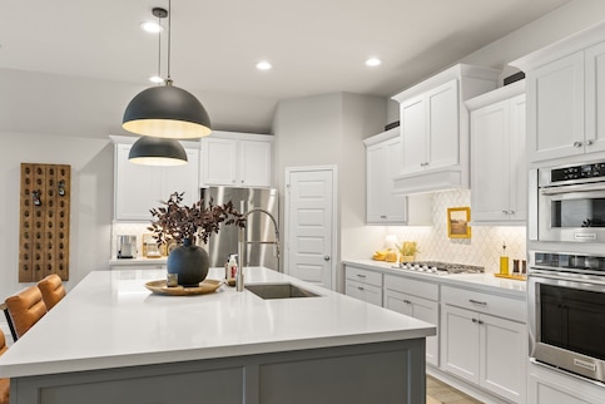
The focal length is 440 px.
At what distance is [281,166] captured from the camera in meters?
5.79

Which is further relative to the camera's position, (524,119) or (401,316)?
(524,119)

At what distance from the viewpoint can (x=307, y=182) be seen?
557cm

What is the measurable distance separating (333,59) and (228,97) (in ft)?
5.70

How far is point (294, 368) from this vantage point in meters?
1.61

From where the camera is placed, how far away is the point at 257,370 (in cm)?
154

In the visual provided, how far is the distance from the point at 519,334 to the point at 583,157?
122cm

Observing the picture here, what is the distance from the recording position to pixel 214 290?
2.60 m

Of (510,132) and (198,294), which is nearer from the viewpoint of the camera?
(198,294)

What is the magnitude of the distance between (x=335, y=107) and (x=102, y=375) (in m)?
4.58

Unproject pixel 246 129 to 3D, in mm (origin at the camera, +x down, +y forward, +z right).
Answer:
(-1019, 6308, -803)

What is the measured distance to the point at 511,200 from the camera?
332 cm

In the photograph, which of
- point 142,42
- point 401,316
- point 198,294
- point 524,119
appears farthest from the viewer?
point 142,42

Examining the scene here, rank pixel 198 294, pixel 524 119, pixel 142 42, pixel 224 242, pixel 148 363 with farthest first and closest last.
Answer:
pixel 224 242 → pixel 142 42 → pixel 524 119 → pixel 198 294 → pixel 148 363

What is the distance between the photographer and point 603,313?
238 cm

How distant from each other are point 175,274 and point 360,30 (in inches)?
102

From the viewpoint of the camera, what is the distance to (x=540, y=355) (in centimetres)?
271

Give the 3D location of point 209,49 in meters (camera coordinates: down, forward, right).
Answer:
(-1.43, 4.22, -0.88)

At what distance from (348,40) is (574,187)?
91.8 inches

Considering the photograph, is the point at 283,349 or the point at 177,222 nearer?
the point at 283,349

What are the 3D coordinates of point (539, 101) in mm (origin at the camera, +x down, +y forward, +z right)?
(-633, 2819, 1493)

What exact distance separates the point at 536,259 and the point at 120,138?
479cm

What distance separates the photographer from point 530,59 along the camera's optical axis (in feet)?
9.34
